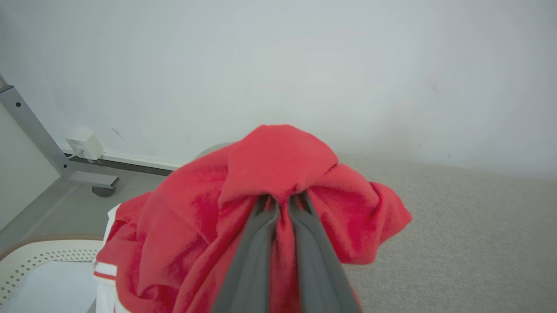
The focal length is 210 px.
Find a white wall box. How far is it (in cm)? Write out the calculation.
Location: (84, 144)
Opposite edges: (75, 128), (94, 160)
Apparent size = √((94 − 75)² + (160 − 128)²) = 37 px
Real size ≈ 12.4 cm
Depth = focal length × real size / apparent size = 210 × 12.4 / 37 = 70.4 cm
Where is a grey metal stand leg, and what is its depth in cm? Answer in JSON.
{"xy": [39, 138], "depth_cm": 65.2}
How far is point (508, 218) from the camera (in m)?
0.260
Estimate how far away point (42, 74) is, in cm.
57.1
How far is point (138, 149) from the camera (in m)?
0.711
